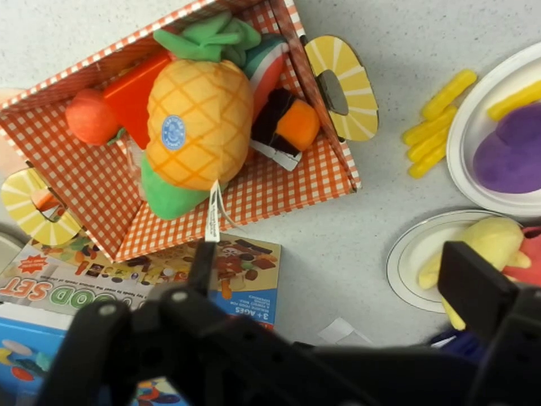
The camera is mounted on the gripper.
Could a parallel gripper set to 3.2cm close around the round orange-yellow plush pineapple near (202, 97)?
=> No.
Give me the depth of the round orange-yellow plush pineapple near (202, 97).
=> 28.3cm.
